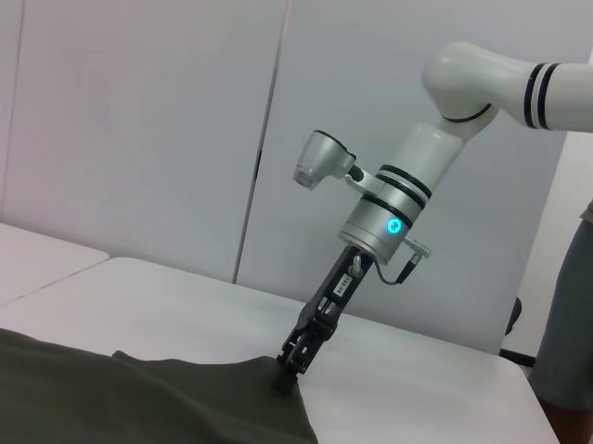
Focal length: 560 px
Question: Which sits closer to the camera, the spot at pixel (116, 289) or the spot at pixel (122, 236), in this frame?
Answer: the spot at pixel (116, 289)

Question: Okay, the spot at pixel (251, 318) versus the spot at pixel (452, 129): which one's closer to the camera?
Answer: the spot at pixel (452, 129)

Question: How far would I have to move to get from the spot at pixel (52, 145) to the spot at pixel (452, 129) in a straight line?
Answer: 57.6 centimeters

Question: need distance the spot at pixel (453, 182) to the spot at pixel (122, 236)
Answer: 47.5 centimeters

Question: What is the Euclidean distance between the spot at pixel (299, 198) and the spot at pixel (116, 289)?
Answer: 26.7 centimeters

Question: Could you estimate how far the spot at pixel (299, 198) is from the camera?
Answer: 78.1 centimeters

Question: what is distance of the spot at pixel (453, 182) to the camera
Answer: 74.5 centimeters

